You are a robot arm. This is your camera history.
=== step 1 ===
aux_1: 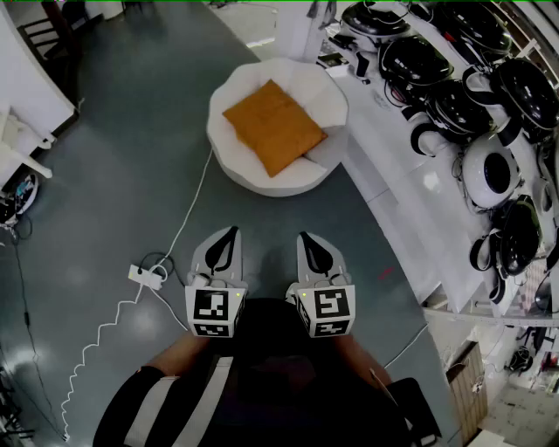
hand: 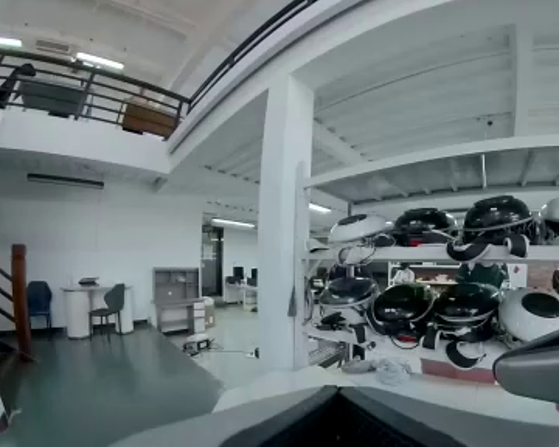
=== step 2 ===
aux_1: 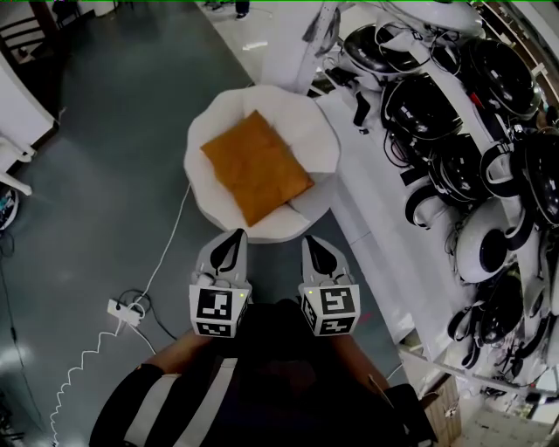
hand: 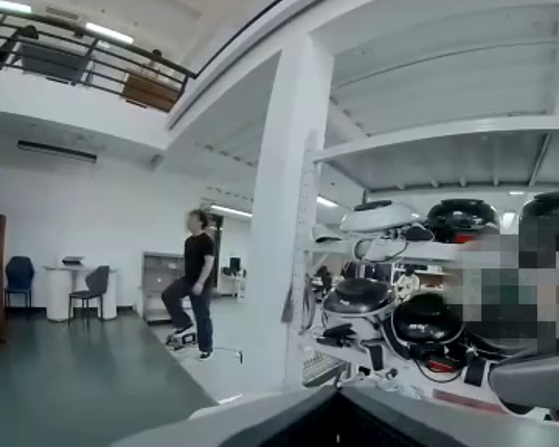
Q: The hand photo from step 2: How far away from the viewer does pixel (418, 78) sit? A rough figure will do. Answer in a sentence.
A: It's roughly 1.6 m from the lens.
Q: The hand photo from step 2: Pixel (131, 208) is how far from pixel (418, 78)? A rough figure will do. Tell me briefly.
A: Roughly 4.1 m in a straight line.
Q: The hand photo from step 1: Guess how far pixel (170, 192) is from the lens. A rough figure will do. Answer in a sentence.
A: The depth is 4.4 m.
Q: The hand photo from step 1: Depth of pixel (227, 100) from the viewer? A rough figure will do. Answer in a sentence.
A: Pixel (227, 100) sits about 2.2 m away.
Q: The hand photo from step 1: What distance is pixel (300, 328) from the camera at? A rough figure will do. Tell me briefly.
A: About 1.2 m from the camera.
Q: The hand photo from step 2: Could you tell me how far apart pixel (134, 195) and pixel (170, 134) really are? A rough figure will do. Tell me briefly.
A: 1.4 m or so.
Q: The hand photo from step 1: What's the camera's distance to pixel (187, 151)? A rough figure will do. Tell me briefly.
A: Roughly 2.8 m from the viewpoint.
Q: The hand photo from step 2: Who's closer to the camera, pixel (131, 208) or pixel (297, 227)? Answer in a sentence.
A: It looks like pixel (297, 227) is nearer.
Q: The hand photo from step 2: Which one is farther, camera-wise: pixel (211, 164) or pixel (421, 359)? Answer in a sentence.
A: I'd go with pixel (211, 164).
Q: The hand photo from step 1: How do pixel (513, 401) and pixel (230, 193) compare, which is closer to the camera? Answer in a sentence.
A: That's pixel (513, 401).
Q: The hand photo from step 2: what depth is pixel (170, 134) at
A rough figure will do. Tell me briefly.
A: Maybe 3.0 m.
